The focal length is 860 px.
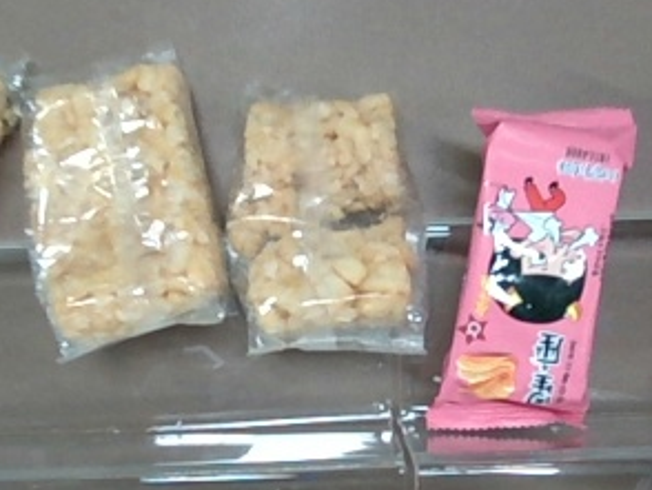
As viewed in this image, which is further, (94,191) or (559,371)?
(94,191)

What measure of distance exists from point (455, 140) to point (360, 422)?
12.5cm

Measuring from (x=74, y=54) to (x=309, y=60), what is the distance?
99mm

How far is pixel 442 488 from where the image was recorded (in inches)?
13.91

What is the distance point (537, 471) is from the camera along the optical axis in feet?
1.155

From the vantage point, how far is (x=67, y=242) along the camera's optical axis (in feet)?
1.073

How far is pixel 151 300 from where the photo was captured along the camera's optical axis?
0.310 metres

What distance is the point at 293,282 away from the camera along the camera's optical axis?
307 mm

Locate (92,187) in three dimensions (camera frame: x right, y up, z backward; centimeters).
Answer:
(-9.0, 2.2, -33.3)

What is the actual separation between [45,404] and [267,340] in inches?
4.47

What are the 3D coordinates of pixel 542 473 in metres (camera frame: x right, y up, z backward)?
(0.092, -0.097, -0.353)

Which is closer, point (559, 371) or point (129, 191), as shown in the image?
point (559, 371)

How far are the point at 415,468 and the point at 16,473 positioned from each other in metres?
0.168

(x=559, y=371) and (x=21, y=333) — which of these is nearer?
(x=559, y=371)

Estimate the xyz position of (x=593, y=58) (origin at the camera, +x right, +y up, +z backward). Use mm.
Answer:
(113, 78, -369)

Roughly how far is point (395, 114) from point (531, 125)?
2.63 inches

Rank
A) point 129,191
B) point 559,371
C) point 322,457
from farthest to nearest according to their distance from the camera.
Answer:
point 322,457 > point 129,191 > point 559,371

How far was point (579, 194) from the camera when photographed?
0.297 metres

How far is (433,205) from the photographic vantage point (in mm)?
364

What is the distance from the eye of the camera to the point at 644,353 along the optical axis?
0.359 meters

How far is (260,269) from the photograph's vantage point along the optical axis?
12.33 inches

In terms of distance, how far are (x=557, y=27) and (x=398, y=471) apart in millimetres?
198

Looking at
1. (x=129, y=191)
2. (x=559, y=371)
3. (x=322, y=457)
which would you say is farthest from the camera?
(x=322, y=457)
